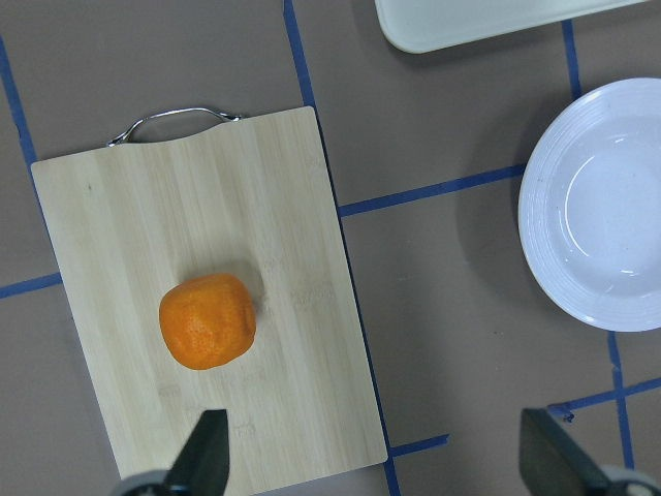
The up/down offset of the white round plate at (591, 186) from the tool axis, in the gripper frame, is 83 millimeters up.
The up/down offset of the bamboo cutting board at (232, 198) from the tool axis, in the gripper frame, is 72 millimeters up.
The picture puts the bamboo cutting board at a depth of 415 millimeters.
The approach-axis offset between the TCP and the white round plate is 292 millimeters.
In the photo, the orange is found to the left of the gripper.
To bring the tool in line with the bamboo cutting board, nudge it left.
The left/right gap between the gripper fingers and the white round plate measures 222 millimeters to the right.
